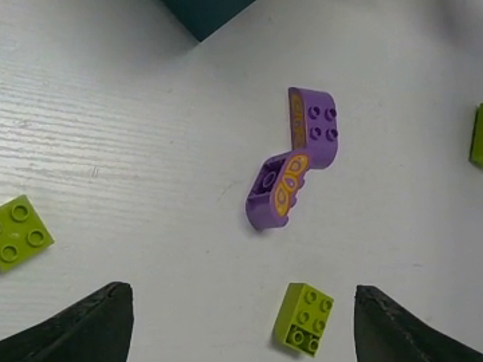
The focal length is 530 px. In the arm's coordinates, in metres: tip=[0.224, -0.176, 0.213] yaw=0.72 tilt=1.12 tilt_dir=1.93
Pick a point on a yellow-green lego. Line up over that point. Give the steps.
Yellow-green lego: pixel (11, 232)
Spot straight below the gripper: (53, 297)
Error right in the image: about -0.029 m
Error up in the image: about 0.035 m
Image right, in the arm's axes = (cos(yaw), sin(yaw)) = (cos(0.72), sin(0.72)) = (0.752, 0.659)
Image up, in the arm's axes = (-sin(yaw), cos(yaw)) = (-0.659, 0.752)
Move = error right * image right + error up * image up = -0.029 * (0.752, 0.659) + 0.035 * (-0.659, 0.752) = (-0.045, 0.007) m
Goal = tip + move = (0.224, -0.176) + (-0.045, 0.007) = (0.179, -0.169) m
Length of the move = sqrt((-0.045)^2 + 0.007^2) = 0.046 m
Lined up before the move (within 0.02 m)? 0.046 >= 0.02, so no
